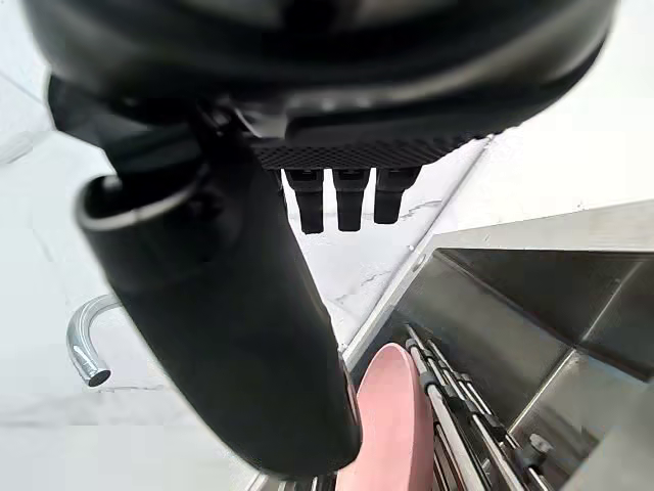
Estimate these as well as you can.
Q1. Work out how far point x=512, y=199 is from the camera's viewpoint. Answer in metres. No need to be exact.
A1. Roughly 0.44m.

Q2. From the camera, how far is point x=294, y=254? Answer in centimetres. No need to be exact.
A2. Roughly 6cm.

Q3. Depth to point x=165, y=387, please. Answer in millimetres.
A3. Roughly 474mm.

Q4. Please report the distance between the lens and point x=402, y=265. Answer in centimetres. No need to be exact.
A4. Roughly 54cm.

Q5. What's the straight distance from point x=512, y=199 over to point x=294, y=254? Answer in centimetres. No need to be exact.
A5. Roughly 47cm.

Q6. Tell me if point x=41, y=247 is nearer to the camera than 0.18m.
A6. No.

